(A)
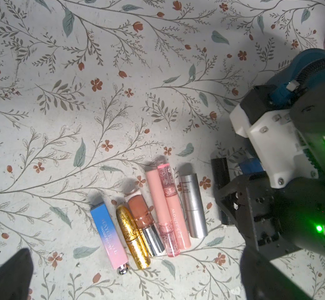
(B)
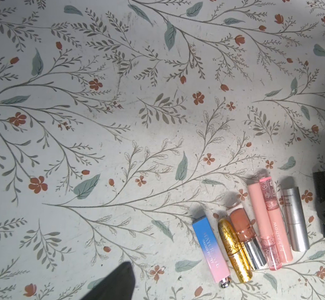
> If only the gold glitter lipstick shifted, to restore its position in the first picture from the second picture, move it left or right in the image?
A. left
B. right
A.
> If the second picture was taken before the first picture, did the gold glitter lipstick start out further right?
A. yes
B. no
A.
